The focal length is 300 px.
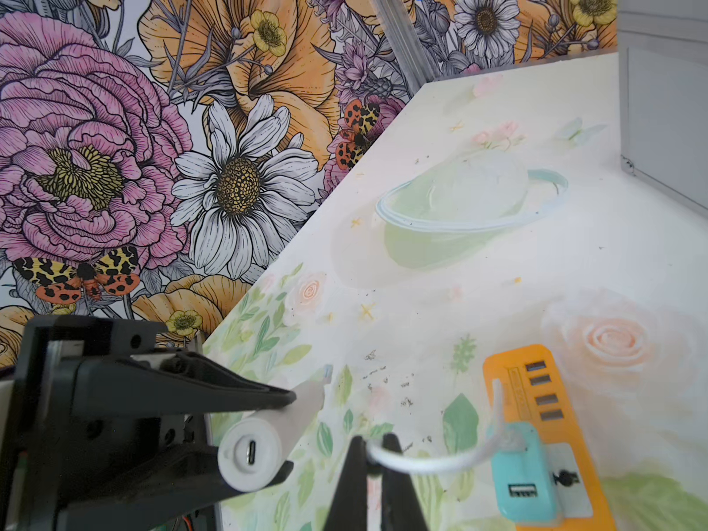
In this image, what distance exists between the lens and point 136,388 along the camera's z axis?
0.410ft

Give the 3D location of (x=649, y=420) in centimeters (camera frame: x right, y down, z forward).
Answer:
(18.7, 9.1, 17.1)

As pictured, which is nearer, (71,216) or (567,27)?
(567,27)

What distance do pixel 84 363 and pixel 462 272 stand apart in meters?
0.304

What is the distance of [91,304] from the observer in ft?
1.780

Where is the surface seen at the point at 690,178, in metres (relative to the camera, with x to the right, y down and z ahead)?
(0.252, -0.061, 0.208)

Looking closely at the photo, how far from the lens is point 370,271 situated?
1.392ft

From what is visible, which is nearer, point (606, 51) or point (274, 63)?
point (606, 51)

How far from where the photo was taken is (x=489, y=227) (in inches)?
13.14

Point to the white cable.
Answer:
(426,467)

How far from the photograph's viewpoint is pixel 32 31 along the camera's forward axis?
42.1cm

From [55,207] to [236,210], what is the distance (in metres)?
0.253

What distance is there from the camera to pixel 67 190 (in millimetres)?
484

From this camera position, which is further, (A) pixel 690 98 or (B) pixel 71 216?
(B) pixel 71 216

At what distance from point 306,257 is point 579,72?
47.9 centimetres

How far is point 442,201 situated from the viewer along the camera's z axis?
0.409m

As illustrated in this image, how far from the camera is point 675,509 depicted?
0.147 meters

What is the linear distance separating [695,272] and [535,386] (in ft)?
0.460
